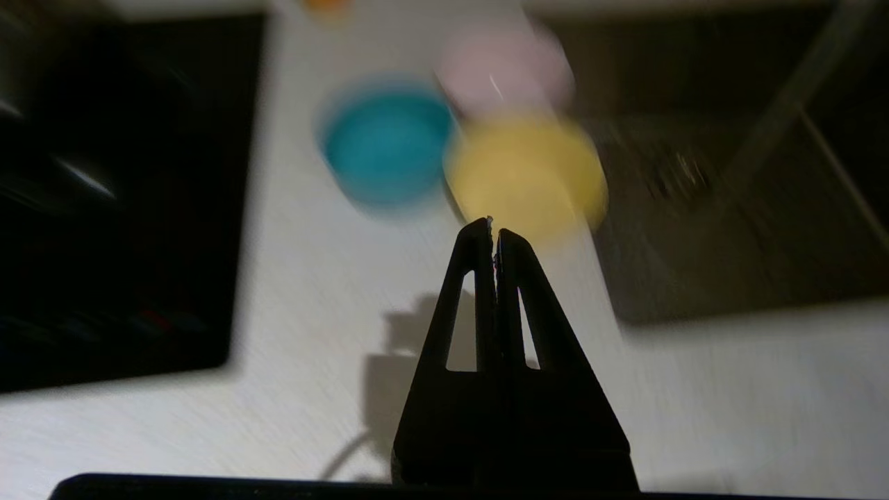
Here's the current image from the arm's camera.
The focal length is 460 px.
- the yellow bowl seen at <523, 169> width: 125 mm
- the pale pink bowl seen at <504, 70> z-depth: 482 mm
- depth to the yellow bowl seen at <523, 169>: 420 mm
